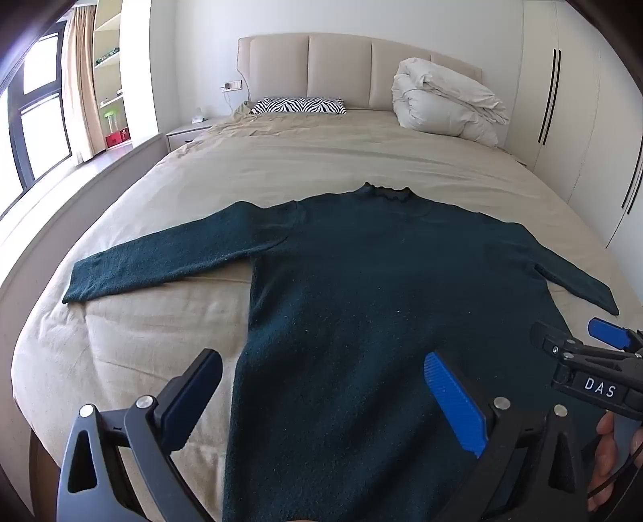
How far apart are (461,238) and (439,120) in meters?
1.130

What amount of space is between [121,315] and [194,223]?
0.191 meters

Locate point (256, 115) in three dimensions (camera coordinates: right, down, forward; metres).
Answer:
(-0.414, -1.046, 1.314)

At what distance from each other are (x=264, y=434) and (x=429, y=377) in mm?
141

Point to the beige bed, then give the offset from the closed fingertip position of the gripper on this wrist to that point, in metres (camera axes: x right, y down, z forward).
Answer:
[161,341], offset (-0.169, 0.033, 0.089)

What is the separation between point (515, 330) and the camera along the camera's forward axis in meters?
0.252

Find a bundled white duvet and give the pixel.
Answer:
(446, 102)

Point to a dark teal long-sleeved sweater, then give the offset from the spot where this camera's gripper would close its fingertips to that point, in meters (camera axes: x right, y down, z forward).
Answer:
[362, 281], offset (0.050, -0.030, 0.171)

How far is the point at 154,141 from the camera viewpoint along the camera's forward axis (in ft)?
4.773

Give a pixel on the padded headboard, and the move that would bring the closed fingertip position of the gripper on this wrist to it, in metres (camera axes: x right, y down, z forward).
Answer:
(342, 68), offset (0.163, -1.650, 1.285)

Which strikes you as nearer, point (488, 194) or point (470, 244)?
point (470, 244)

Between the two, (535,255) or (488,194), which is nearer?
(535,255)

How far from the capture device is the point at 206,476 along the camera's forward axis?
136 mm

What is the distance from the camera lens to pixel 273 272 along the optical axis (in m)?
0.302

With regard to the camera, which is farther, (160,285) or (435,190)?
(435,190)

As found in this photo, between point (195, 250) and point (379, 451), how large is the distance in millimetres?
329

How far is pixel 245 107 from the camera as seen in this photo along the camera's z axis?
1444 mm

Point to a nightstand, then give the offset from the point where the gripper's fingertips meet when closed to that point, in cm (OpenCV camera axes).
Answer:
[185,135], offset (-111.1, -120.5, 144.2)

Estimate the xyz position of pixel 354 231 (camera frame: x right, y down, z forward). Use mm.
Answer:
(50, -71, 371)

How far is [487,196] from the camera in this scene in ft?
1.821

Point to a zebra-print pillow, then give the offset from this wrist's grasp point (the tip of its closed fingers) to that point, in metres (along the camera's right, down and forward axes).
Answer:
[299,105], offset (-0.142, -1.194, 1.254)

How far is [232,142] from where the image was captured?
2.579 ft

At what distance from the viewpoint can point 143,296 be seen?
0.261m
